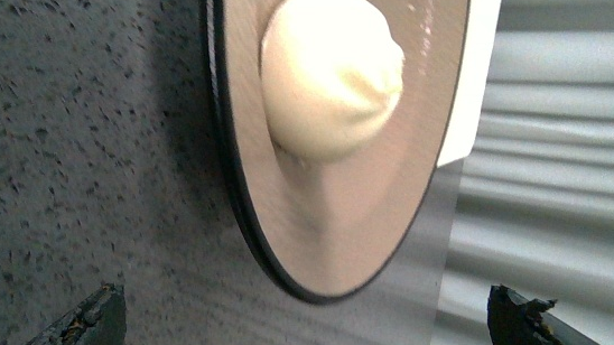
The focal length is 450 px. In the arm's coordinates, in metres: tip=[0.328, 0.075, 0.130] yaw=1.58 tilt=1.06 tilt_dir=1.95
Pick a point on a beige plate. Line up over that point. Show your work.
Beige plate: at (324, 226)
Spot straight below the gripper: (94, 246)
Gap right in the picture ≈ 0.075 m
Gap up in the picture ≈ -0.005 m (as if seen from straight overhead; perspective puts the point's pixel above the landing spot)
Picture right, in the arm's axes = (cos(yaw), sin(yaw)) = (cos(1.58), sin(1.58)) = (-0.009, 1.000)
Picture up, in the arm's axes = (-sin(yaw), cos(yaw)) = (-1.000, -0.009)
Move = gap right × picture right + gap up × picture up = 0.075 × (-0.009, 1.000) + (-0.005) × (-1.000, -0.009) = (0.004, 0.075) m
Target = tip + move = (0.328, 0.075) + (0.004, 0.075) = (0.332, 0.150) m
Length of the move = √(0.004² + 0.075²) = 0.075 m
Lined up before moving (within 0.02 m)? 0.075 ≥ 0.02, so no
